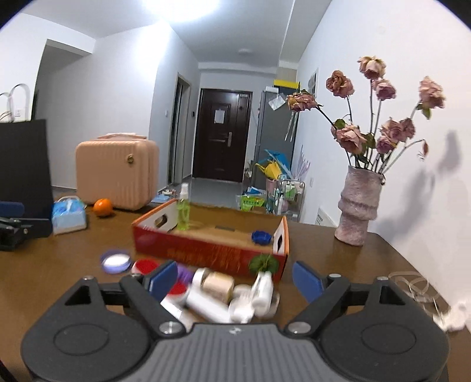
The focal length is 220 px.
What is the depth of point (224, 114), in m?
4.614
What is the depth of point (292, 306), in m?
0.354
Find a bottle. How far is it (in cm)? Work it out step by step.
Pixel: (184, 203)
Opposite edges: (183, 183), (183, 230)
Span in pixels = 230 - 183 = 47 px
Real span ~ 13.3 cm
Distance = focal length * real span / span in pixels = 220 * 13.3 / 47 = 62.3 cm
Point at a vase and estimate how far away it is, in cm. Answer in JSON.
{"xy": [358, 202], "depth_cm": 57.6}
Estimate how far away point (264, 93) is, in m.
2.870
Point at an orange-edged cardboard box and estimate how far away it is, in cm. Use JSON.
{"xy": [215, 246], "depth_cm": 40.9}
